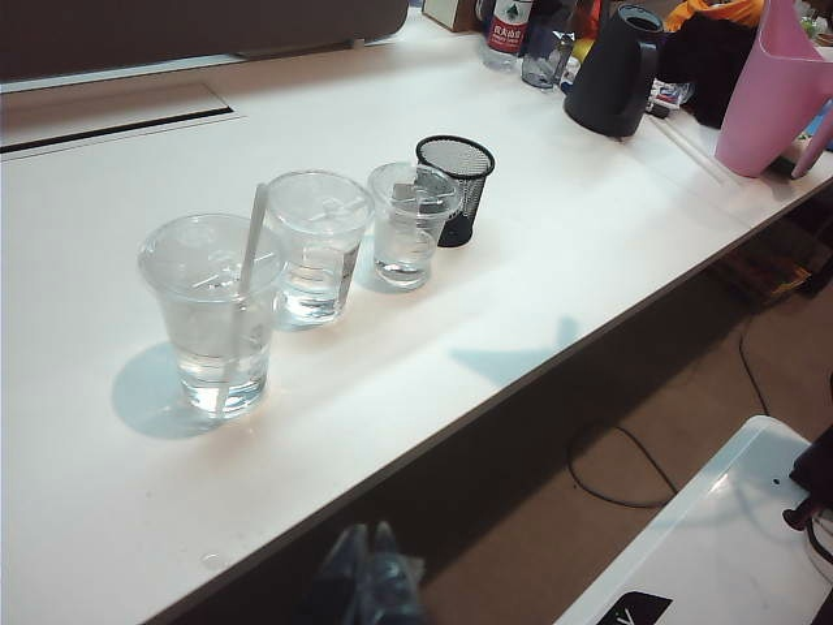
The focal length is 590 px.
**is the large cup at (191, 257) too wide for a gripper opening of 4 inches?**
no

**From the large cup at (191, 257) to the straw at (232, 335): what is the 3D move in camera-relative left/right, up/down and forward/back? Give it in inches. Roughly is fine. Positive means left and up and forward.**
[-1, -2, 1]

